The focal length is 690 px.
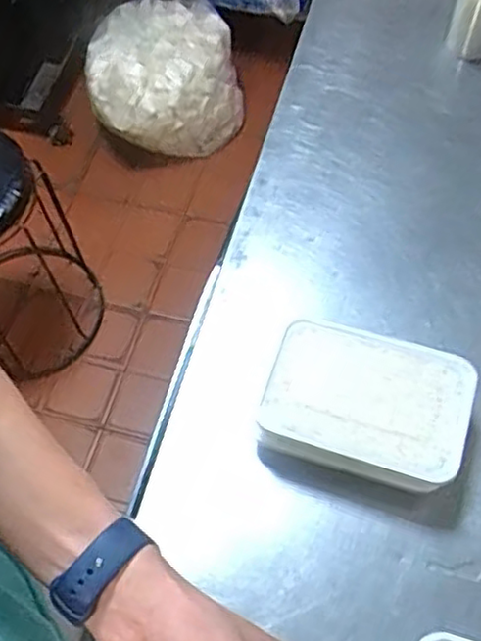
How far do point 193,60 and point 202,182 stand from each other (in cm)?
32.0

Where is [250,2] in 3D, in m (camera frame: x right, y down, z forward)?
(0.025, -0.830, 1.842)

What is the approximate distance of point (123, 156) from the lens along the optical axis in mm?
1980

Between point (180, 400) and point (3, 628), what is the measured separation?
36.2 cm

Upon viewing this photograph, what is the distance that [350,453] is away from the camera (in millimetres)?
547

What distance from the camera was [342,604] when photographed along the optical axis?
1.785 feet

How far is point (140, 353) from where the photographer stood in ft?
5.156

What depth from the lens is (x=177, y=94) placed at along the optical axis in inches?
65.83

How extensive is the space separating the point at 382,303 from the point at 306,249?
0.100 metres

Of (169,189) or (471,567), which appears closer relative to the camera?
(471,567)

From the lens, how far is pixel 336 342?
59.8 centimetres

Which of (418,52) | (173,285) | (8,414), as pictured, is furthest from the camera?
(173,285)

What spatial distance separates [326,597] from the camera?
54.7 centimetres

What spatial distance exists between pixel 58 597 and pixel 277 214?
0.486 metres

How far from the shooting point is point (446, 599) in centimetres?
54.3

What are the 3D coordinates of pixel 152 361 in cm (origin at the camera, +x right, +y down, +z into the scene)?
(-20.0, 9.3, 155.4)

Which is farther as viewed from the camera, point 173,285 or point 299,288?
point 173,285

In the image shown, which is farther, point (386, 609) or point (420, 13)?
point (420, 13)

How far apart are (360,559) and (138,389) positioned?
40.38 inches

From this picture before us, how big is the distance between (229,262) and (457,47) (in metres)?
0.433

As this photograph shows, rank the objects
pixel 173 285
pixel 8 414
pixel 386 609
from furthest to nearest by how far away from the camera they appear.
pixel 173 285, pixel 386 609, pixel 8 414

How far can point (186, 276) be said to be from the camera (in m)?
1.720

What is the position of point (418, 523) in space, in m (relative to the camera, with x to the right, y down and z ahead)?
(0.149, 0.171, 0.574)
